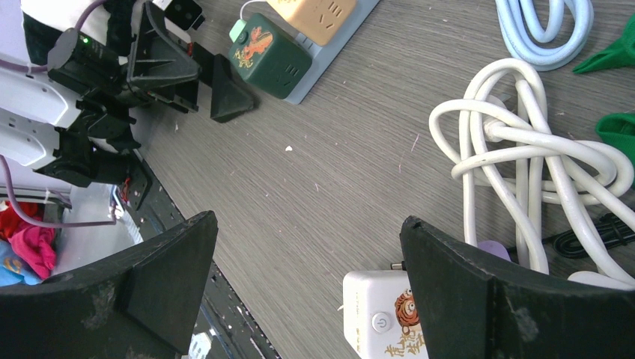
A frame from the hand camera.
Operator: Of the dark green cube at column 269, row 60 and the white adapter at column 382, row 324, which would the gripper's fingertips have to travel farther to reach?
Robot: dark green cube
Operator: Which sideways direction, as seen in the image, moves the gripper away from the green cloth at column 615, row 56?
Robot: left
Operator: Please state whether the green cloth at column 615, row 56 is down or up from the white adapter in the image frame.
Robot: up
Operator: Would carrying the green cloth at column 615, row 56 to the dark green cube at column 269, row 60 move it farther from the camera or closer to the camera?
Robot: farther
